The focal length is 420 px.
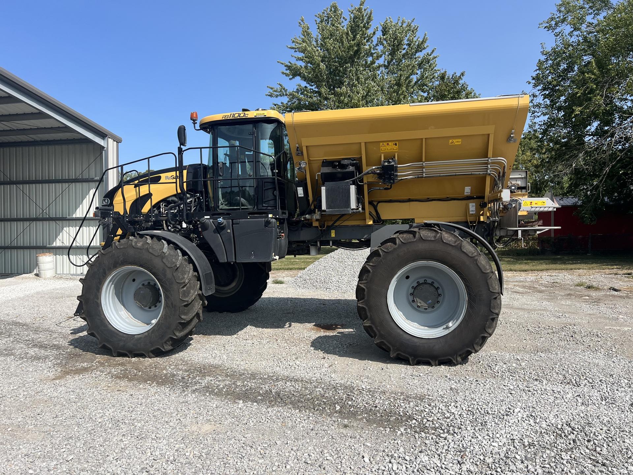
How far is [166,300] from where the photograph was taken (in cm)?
493

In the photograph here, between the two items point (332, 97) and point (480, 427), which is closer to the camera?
point (480, 427)

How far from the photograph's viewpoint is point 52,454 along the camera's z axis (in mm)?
2957

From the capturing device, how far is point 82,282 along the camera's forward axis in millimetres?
5328

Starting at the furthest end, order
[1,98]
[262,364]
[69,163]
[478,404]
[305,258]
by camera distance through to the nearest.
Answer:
[305,258] > [69,163] > [1,98] > [262,364] > [478,404]

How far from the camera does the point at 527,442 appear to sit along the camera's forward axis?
2973 millimetres

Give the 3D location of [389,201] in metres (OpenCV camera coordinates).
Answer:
(1.02, -0.50, 5.86)

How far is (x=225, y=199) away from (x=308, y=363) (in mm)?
2428

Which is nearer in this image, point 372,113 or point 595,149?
point 372,113

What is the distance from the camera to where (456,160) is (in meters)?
5.31

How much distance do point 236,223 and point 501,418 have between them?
143 inches

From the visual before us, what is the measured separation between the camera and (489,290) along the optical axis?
14.6ft

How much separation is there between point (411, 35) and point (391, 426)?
28.8 m

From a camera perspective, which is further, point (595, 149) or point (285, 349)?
point (595, 149)

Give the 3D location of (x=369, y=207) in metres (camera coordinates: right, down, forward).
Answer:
(0.73, -0.42, 5.87)

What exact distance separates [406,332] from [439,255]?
0.91m

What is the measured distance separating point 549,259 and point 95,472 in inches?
754

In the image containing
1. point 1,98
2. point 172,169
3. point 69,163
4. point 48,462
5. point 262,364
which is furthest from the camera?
point 69,163

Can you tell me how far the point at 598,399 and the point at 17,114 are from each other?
53.9 ft

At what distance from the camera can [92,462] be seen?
9.32 feet

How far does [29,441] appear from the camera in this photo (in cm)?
314

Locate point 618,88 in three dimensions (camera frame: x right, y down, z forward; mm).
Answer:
(12426, -6101, 17328)

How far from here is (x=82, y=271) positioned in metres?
15.8
